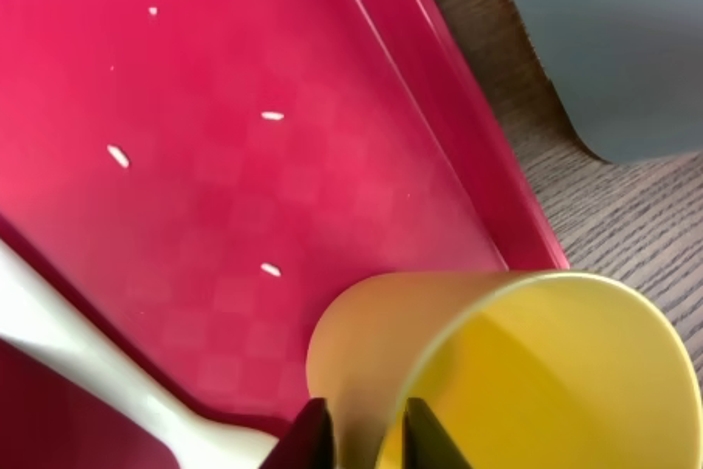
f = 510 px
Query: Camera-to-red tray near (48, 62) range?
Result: 13.4 centimeters
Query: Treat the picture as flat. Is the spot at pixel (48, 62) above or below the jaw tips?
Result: Above
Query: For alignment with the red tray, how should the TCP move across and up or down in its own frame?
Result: 8.6 centimeters to the left; 5.7 centimeters up
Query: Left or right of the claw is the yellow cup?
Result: Right
